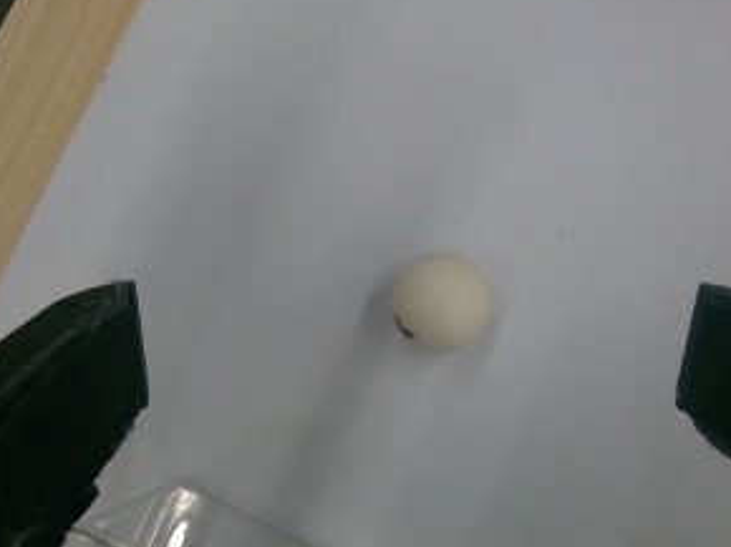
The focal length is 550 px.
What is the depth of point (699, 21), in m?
0.254
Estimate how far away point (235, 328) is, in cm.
26.2
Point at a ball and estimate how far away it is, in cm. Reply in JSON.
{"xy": [442, 301], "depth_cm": 21.2}
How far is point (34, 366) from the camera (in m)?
0.064
